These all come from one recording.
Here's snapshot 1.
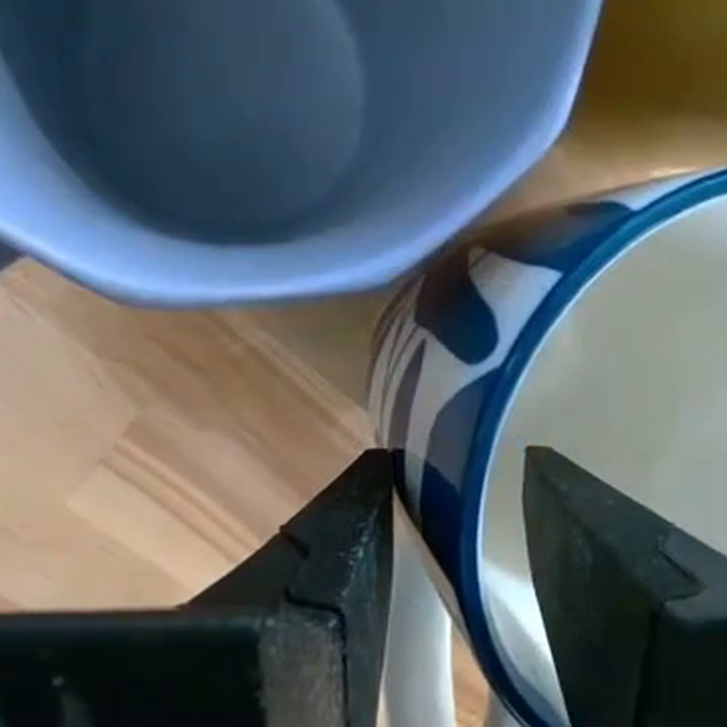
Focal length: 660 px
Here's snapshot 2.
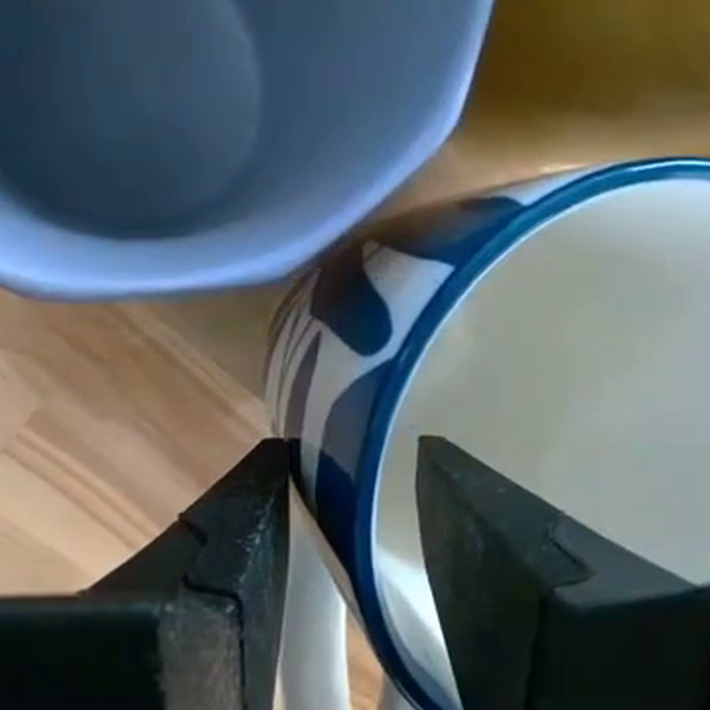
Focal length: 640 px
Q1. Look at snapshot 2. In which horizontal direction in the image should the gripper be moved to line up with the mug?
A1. left

